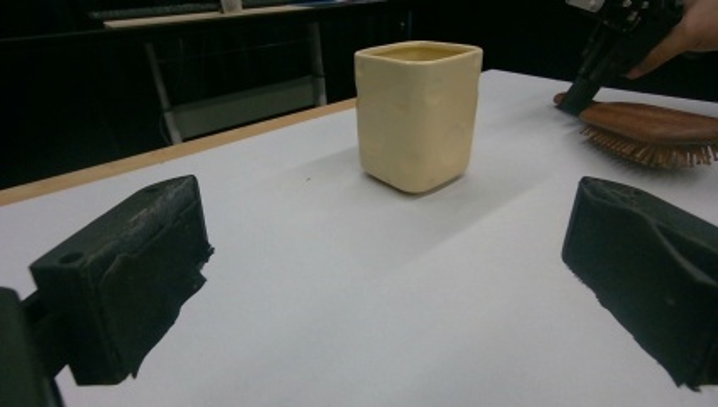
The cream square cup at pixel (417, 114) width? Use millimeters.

I'd estimate 99 mm.

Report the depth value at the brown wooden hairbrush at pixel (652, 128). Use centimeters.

32.0 cm, roughly.

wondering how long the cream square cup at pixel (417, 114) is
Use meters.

0.140 m end to end.

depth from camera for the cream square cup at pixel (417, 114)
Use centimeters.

Depth: 27.3 cm.

